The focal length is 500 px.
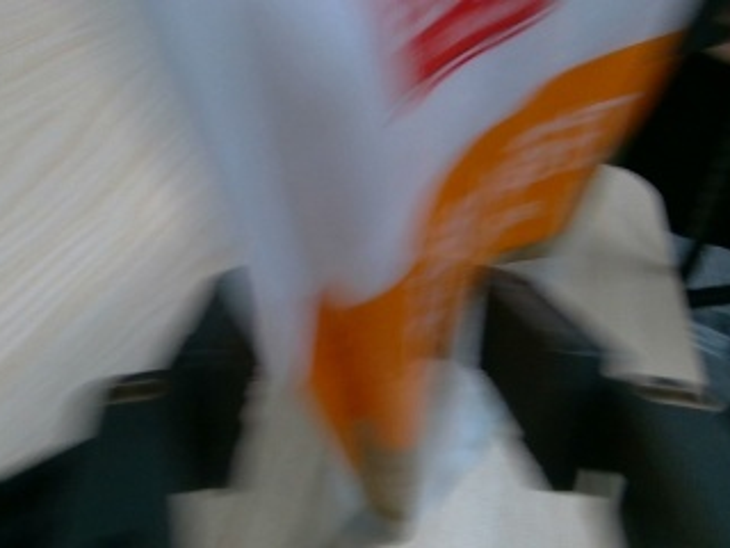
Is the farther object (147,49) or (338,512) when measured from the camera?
(147,49)

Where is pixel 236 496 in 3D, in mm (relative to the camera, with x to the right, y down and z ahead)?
(-43, 73, 160)

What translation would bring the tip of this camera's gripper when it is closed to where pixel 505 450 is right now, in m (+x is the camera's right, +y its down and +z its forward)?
(0.056, 0.064, 0.090)

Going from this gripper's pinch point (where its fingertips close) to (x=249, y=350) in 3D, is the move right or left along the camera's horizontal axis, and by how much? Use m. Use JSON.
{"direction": "left", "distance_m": 0.020}

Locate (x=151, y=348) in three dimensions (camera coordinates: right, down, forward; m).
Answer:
(-0.082, 0.028, 0.184)

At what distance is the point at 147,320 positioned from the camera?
191 mm

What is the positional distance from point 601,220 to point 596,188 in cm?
4.0

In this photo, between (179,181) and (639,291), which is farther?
(639,291)

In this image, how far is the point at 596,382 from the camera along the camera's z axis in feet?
0.245

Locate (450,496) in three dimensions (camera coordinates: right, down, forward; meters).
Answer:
(0.031, 0.082, 0.184)

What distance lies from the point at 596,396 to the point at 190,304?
16.6 centimetres

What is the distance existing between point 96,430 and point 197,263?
0.164 m

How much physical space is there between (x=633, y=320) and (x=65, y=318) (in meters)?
0.283

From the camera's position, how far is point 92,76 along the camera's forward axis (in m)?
0.283

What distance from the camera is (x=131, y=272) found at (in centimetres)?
20.2

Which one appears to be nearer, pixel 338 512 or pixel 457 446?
pixel 338 512

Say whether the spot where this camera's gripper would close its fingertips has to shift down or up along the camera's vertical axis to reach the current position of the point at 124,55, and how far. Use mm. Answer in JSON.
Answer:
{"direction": "up", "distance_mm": 148}

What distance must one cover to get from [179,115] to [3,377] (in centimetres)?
17.9

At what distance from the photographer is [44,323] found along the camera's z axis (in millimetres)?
176

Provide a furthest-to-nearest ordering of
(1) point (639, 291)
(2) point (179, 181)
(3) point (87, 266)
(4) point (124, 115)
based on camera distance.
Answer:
(1) point (639, 291) > (4) point (124, 115) > (2) point (179, 181) > (3) point (87, 266)

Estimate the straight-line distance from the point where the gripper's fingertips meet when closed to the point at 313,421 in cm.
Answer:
8.9

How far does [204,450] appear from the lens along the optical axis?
0.075 m

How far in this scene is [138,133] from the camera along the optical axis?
0.860ft

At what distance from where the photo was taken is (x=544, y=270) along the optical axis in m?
0.291

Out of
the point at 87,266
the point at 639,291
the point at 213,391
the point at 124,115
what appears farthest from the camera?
the point at 639,291

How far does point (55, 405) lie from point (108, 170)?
0.415 ft

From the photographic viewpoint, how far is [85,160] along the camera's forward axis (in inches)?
9.32
